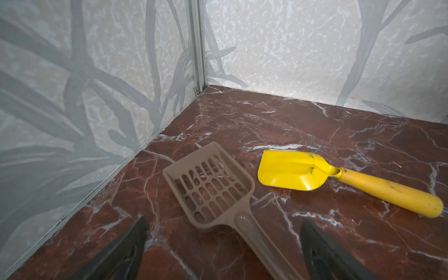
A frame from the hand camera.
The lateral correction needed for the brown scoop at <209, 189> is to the left.
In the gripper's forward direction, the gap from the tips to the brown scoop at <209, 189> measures 0.103 meters.
